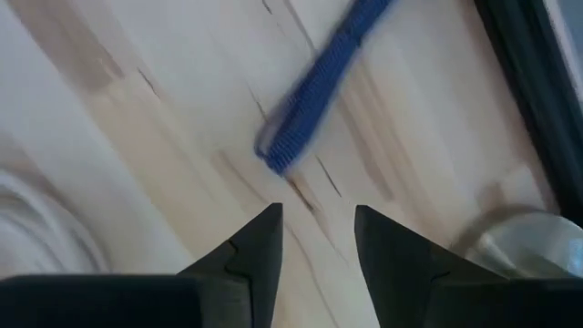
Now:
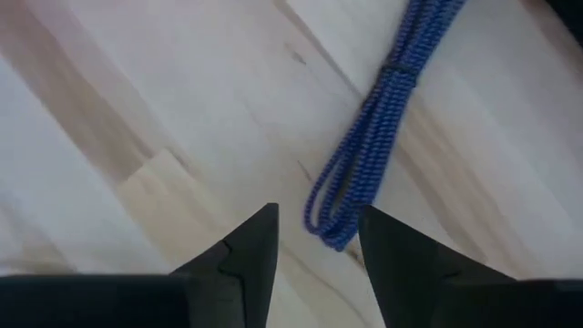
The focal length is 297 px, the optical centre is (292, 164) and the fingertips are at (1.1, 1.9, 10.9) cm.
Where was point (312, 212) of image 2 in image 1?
[263, 142]
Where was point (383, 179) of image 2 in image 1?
[324, 121]
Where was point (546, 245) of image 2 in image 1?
[437, 189]
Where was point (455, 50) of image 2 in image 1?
[397, 23]
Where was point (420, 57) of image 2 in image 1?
[367, 23]
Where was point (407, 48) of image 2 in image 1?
[358, 14]
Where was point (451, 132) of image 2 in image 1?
[383, 90]
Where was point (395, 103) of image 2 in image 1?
[343, 60]
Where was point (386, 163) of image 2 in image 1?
[328, 110]
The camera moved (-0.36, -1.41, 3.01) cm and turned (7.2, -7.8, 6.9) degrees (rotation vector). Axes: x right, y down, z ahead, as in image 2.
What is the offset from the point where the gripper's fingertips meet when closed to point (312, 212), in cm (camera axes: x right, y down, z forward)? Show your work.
Same point in image 1: (263, 142)
Lens distortion: small
Corrected for the turn = (263, 142) rotated by (-7.2, 7.8, -6.9) degrees = (303, 181)
Disparity in y = 181 − 212 = -31 px
Pixels from centre = 181 − 164 = 17 px
Depth = (focal length × move down − pixels from centre × move ahead) / disparity = (297 × (-1.41) − 17 × 3.01) / (-31) = (-418.77 − 51.17) / (-31) = -469.94 / (-31) = 15.2 cm
Right of the camera = (x − centre x) × depth / focal length = (312 − 292) × 15.2 / 297 = 1.0 cm
Down from the camera = (y − centre y) × depth / focal length = (212 − 164) × 15.2 / 297 = 2.5 cm
Offset = (right, down, depth) − fingertips = (1.0, 2.5, 15.2) − (1.1, 1.9, 10.9) = (-0.1, 0.6, 4.3) cm
Would the fingertips close on that exact spot? no
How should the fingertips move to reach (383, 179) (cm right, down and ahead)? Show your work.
Same point in image 1: (324, 121)
Lens distortion: small
Corrected for the turn = (324, 121) rotated by (-7.2, 7.8, -6.9) degrees = (362, 152)
Disparity in y = 152 − 179 = -27 px
Pixels from centre = 152 − 164 = -12 px
Depth = (focal length × move down − pixels from centre × move ahead) / disparity = (297 × (-1.41) − (-12) × 3.01) / (-27) = (-418.77 − (-36.12)) / (-27) = -382.65 / (-27) = 14.2 cm
Right of the camera = (x − centre x) × depth / focal length = (383 − 292) × 14.2 / 297 = 4.4 cm
Down from the camera = (y − centre y) × depth / focal length = (179 − 164) × 14.2 / 297 = 0.7 cm
Offset = (right, down, depth) − fingertips = (4.4, 0.7, 14.2) − (1.1, 1.9, 10.9) = (3.3, -1.2, 3.3) cm
Would the fingertips close on that exact spot? no
